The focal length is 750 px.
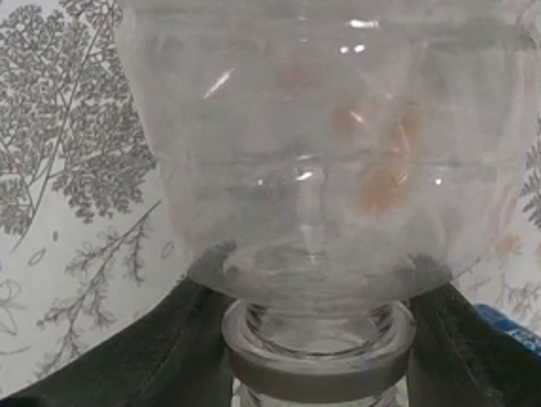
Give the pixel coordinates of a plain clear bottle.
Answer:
(328,106)

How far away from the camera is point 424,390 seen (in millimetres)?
113

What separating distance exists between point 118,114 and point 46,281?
0.254ft

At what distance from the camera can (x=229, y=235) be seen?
0.098 meters

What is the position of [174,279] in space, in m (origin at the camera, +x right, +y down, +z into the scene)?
(-0.045, 0.036, 0.360)

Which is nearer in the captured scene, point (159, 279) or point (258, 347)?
point (258, 347)

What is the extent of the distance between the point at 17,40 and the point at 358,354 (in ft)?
0.710

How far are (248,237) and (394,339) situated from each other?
1.30 inches

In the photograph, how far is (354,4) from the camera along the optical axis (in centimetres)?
8.7

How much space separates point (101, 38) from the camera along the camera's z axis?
0.298 meters

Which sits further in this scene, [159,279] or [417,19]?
[159,279]

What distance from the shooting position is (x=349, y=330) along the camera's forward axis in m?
0.113

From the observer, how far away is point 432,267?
4.24 inches

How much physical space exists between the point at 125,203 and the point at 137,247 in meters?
0.023

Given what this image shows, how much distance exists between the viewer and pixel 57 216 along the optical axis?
317 mm

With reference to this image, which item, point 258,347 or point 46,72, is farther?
point 46,72

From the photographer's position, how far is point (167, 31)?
9.3cm

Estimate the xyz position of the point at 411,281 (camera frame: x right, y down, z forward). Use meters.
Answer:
(0.021, 0.011, 0.107)
